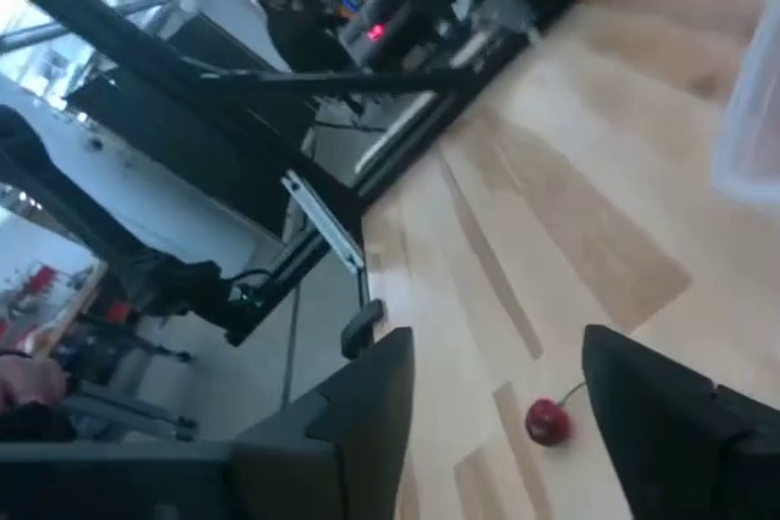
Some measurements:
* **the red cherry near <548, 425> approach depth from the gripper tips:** 10.2 centimeters
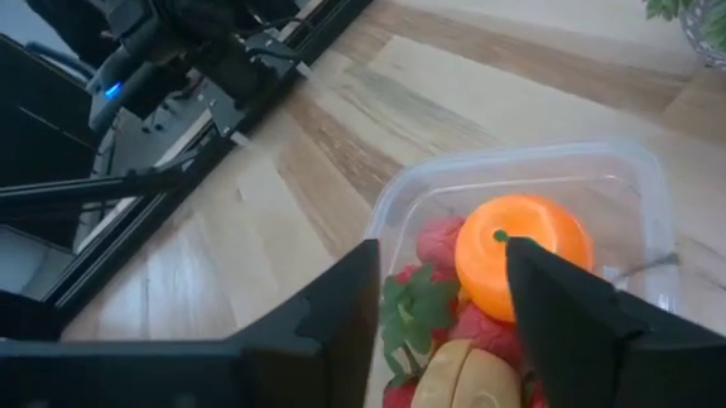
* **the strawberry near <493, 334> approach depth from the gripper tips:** 3.3 centimeters
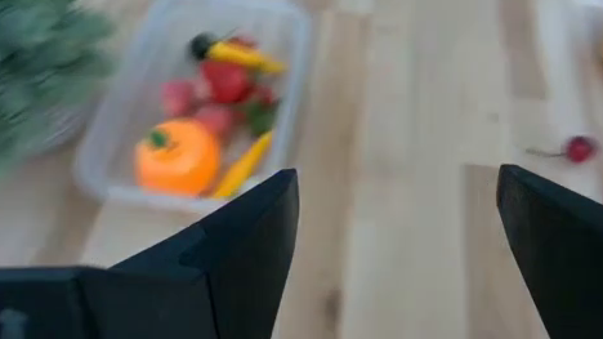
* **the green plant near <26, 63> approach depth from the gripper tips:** 13.1 centimeters
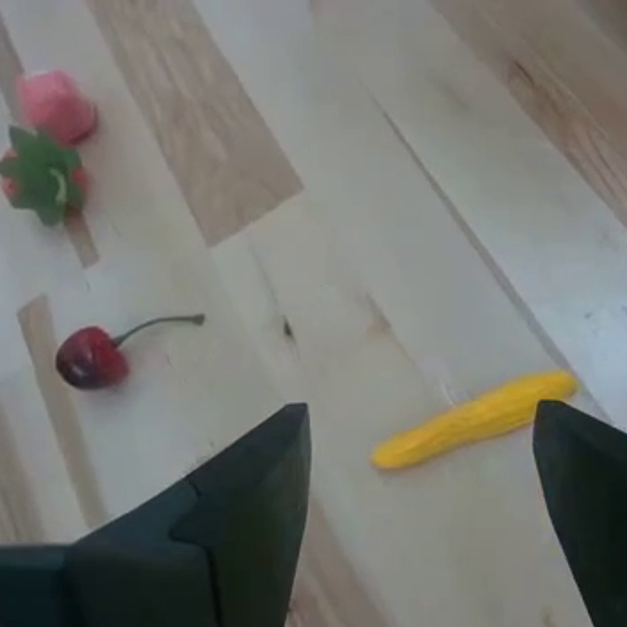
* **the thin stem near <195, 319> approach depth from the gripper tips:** 11.7 centimeters
